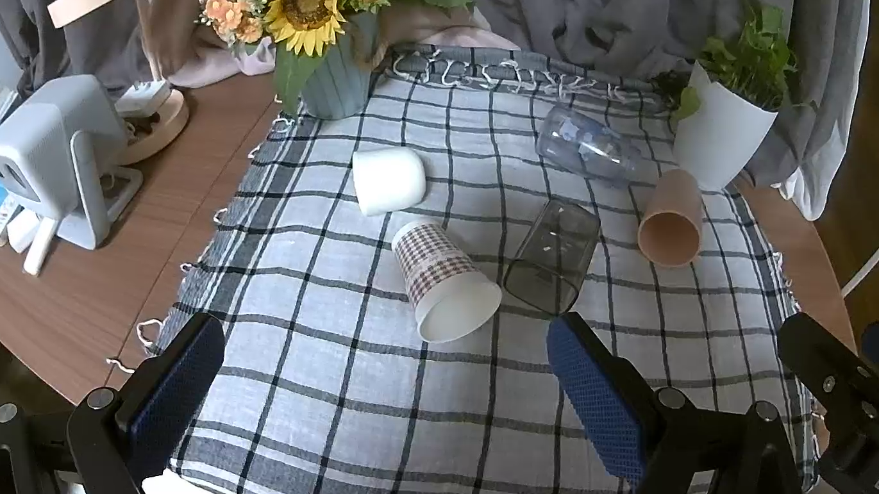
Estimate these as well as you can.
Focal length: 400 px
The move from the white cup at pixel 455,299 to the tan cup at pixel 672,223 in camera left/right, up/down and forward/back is 27.5 cm to the right, 4.9 cm up and 7.5 cm forward.
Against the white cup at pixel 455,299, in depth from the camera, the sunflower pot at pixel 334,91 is farther.
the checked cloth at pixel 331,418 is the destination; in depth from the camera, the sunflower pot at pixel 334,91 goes closer
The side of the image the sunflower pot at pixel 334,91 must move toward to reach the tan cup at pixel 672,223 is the right.
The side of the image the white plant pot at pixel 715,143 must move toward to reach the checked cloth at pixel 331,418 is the left.
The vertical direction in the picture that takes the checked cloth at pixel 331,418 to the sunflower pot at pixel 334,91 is up.
